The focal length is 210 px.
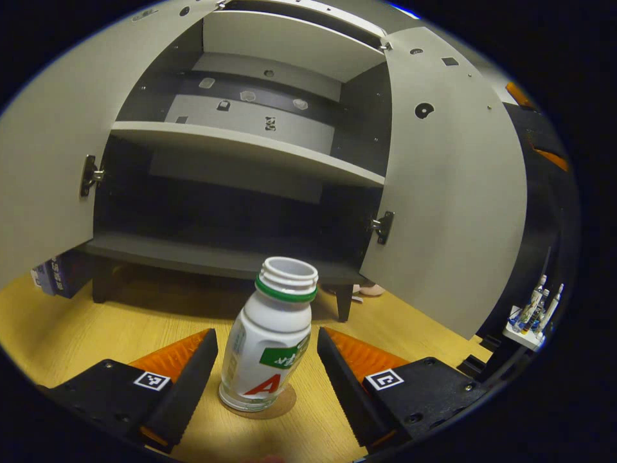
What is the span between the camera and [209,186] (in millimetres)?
446

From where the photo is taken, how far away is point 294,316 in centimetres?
11.2

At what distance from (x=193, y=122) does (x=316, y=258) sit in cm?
50.4

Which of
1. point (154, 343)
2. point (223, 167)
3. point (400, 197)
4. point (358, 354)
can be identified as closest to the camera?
point (358, 354)

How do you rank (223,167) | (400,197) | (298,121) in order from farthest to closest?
(298,121) → (223,167) → (400,197)

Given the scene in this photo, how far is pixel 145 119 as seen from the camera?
0.262 meters

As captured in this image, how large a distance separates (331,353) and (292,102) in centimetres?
65.9

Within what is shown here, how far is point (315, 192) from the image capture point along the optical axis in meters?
0.561

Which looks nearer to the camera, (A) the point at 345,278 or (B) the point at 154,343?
(B) the point at 154,343

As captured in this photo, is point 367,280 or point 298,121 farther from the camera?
point 298,121

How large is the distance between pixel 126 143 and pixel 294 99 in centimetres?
48.4

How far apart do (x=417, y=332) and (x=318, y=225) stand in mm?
426

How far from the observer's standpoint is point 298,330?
113 mm

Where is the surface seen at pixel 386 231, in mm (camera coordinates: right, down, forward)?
(133, -1, 331)

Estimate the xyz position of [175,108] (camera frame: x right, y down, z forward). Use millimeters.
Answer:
(-337, -389, 375)

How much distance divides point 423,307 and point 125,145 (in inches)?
21.62

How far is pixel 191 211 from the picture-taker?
0.447m

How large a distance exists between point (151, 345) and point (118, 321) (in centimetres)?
7.6

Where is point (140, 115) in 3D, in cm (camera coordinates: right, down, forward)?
(-30.3, -26.3, 23.1)

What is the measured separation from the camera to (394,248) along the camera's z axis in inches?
12.37

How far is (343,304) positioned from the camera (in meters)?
0.391

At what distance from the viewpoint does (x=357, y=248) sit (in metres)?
0.402

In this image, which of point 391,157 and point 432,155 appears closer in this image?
point 432,155
